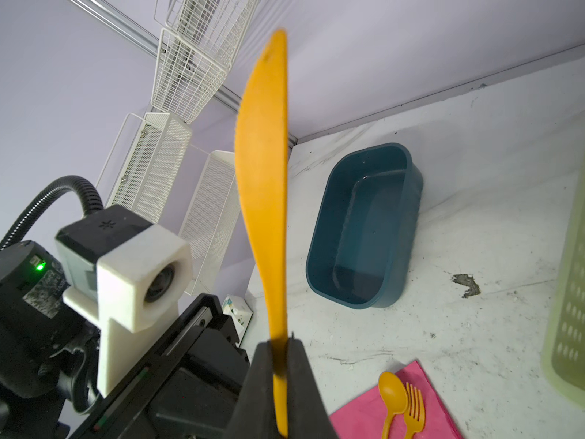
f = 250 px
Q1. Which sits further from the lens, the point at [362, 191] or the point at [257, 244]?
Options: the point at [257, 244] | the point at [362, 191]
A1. the point at [362, 191]

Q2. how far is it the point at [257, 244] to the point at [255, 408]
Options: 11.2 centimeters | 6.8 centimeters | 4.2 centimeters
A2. 4.2 centimeters

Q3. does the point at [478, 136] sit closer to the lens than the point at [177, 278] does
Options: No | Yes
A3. No

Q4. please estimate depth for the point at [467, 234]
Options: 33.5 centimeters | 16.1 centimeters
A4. 33.5 centimeters

